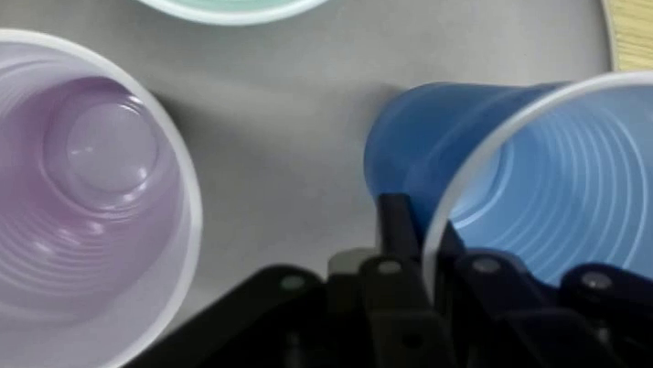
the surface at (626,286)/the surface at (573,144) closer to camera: the surface at (626,286)
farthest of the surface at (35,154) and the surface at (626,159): the surface at (35,154)
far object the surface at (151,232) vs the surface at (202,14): the surface at (151,232)
